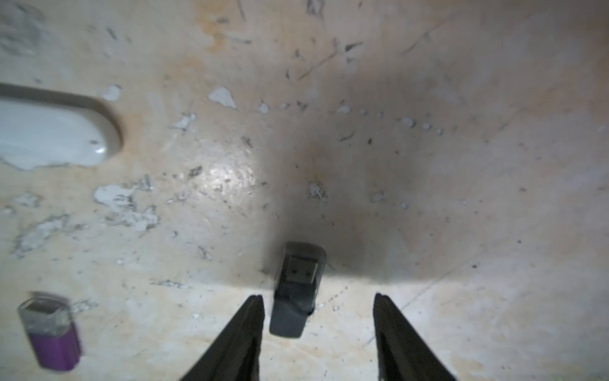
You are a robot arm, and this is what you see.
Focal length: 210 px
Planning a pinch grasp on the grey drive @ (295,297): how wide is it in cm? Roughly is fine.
Approx. 2 centimeters.
